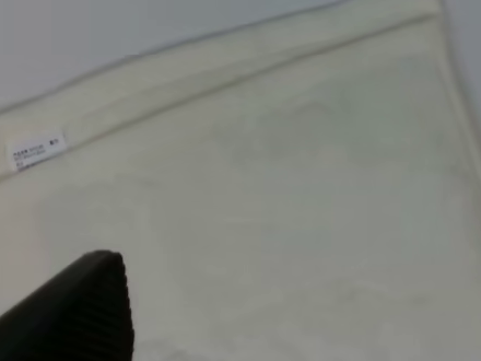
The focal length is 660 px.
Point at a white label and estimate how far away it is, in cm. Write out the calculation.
Pixel: (28, 151)
Edges: (8, 158), (64, 141)
Apparent size = √((64 - 8)² + (158 - 141)²) = 59 px
Real size ≈ 2.7 cm
Distance from the camera = focal length · real size / apparent size = 660 · 2.7 / 59 = 30.2 cm
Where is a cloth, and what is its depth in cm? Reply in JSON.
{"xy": [283, 175], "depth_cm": 29.9}
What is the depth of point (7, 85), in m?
0.298
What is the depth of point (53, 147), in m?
0.301
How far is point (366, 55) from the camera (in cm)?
29.2
